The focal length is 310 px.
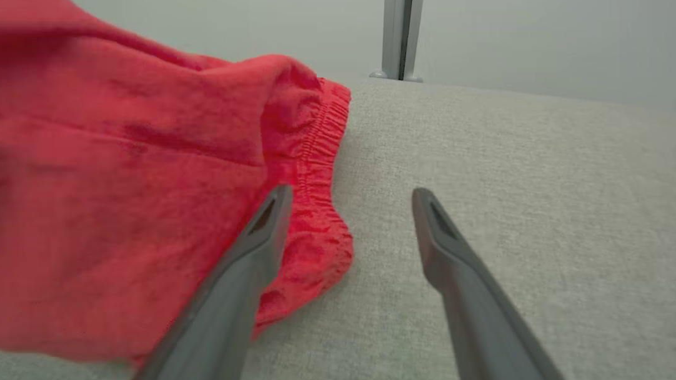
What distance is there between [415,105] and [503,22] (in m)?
0.349

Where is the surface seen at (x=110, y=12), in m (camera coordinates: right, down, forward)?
(-0.507, -0.397, 0.670)

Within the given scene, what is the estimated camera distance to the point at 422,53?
54.7 centimetres

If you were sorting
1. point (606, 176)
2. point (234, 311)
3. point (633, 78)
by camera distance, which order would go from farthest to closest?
point (633, 78)
point (606, 176)
point (234, 311)

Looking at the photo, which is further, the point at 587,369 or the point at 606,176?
the point at 606,176

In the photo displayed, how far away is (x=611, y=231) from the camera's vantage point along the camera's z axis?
0.158m

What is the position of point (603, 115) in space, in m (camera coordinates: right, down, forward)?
(0.245, -0.068, 0.258)

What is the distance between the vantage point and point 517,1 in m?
0.444

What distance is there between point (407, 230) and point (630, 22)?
0.552 meters

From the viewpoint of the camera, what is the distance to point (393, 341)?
0.128 m

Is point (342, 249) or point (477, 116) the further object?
point (477, 116)

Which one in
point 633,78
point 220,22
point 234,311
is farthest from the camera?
point 220,22

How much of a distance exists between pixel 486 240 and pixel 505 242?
10 mm

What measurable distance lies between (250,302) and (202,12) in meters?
0.709

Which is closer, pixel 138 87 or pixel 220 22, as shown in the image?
pixel 138 87

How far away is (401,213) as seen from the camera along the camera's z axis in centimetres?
17.4

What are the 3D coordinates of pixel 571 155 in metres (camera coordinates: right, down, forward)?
(0.169, -0.025, 0.208)

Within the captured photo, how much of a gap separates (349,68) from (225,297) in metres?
0.600

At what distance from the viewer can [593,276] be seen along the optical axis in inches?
5.55

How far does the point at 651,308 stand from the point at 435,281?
0.428 ft

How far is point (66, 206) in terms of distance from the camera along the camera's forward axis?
7.9cm

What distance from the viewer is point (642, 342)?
4.69 inches

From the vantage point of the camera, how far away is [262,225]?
90mm
